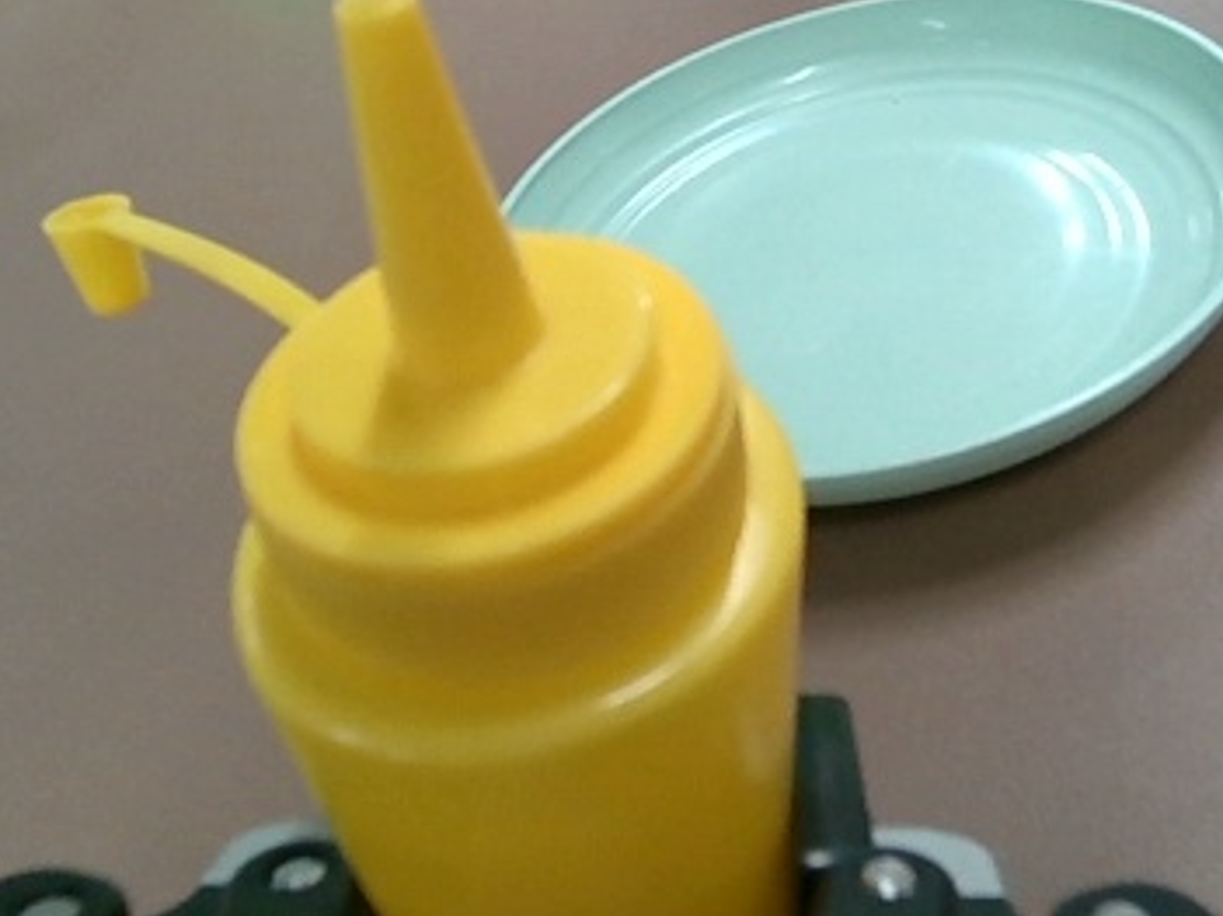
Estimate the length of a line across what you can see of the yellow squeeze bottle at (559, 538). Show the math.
Physical size ≈ 4.2 cm
Opposite edges: (262, 696), (776, 424)
Size in the image = √((776 − 262)² + (696 − 424)²) = 582 px
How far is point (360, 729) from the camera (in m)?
0.09
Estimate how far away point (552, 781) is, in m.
0.09
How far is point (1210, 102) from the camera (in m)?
0.34
